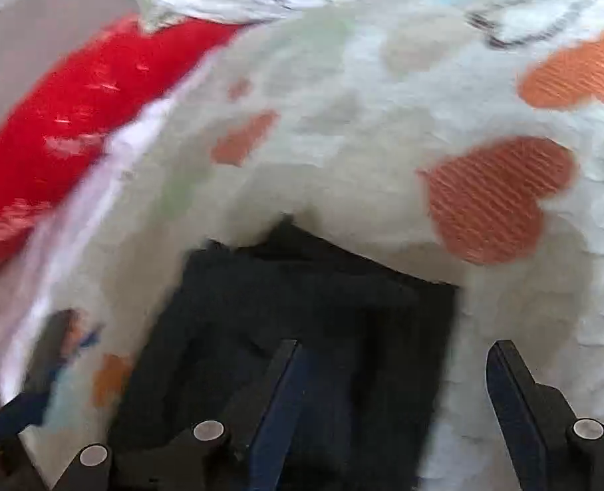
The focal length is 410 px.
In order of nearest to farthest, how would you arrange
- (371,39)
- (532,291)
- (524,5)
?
(532,291)
(524,5)
(371,39)

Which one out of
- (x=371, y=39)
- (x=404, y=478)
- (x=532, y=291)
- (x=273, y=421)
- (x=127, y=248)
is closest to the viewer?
(x=273, y=421)

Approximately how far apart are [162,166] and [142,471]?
53.0cm

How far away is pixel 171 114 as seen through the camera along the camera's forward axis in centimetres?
65.4

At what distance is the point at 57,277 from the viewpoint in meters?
0.592

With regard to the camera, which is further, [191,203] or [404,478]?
[191,203]

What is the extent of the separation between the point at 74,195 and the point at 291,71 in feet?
2.007

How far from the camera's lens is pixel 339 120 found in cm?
35.2

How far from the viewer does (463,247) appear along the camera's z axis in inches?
8.17

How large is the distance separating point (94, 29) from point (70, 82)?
1.150 metres

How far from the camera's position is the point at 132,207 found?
534mm

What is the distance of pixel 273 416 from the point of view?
0.087 m

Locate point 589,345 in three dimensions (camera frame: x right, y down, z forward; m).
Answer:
(0.122, 0.045, 0.142)

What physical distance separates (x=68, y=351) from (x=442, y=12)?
57.2 cm

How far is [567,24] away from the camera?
0.250 meters

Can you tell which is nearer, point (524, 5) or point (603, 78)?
point (603, 78)

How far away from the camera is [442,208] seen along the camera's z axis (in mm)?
230

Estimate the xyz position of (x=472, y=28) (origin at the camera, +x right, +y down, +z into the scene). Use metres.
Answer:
(0.150, -0.206, 0.321)

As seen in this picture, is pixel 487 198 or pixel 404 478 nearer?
pixel 404 478

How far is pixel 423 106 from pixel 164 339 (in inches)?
9.66

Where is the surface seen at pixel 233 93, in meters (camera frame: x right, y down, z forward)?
(-0.103, -0.209, 0.544)

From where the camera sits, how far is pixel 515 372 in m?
0.086

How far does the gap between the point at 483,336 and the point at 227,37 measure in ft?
2.593
